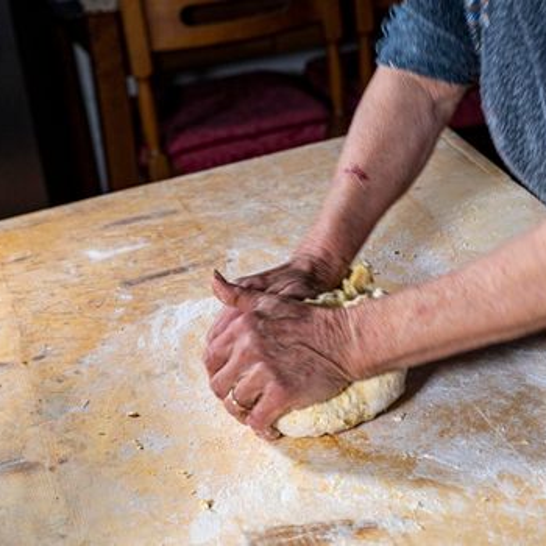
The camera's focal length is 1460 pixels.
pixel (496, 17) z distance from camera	163 centimetres
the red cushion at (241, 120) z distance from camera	285 centimetres
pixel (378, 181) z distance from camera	175 centimetres
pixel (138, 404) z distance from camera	157 centimetres
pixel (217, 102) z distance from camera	294 centimetres
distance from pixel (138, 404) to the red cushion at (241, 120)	136 centimetres
